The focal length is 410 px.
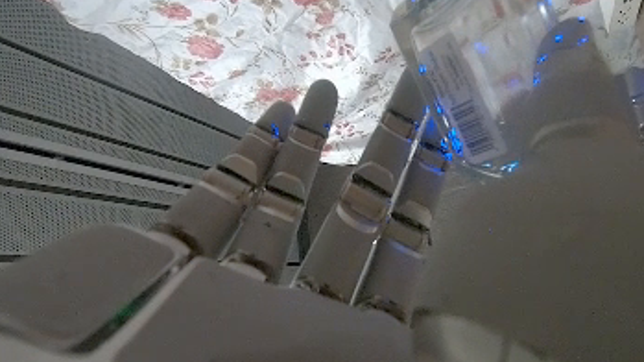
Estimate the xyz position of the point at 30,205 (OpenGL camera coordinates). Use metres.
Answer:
(-0.880, -0.072, -1.290)

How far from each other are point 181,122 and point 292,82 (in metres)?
1.155

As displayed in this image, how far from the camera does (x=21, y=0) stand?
1386 mm

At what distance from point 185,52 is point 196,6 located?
12.2 centimetres

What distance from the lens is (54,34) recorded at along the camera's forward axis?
146.1cm

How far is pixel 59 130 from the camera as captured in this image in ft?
4.626

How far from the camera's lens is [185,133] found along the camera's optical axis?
188.4 cm

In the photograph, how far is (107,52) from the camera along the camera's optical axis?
5.305 feet

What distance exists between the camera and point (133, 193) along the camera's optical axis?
5.228ft

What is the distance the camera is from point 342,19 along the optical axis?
686 mm

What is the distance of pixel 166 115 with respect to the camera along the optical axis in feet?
5.925

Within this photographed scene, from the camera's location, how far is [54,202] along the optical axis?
53.15 inches

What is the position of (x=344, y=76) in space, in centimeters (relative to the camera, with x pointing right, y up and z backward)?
(4.8, 19.4, -83.4)

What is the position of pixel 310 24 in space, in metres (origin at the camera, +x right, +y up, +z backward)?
(-0.016, 0.243, -0.701)
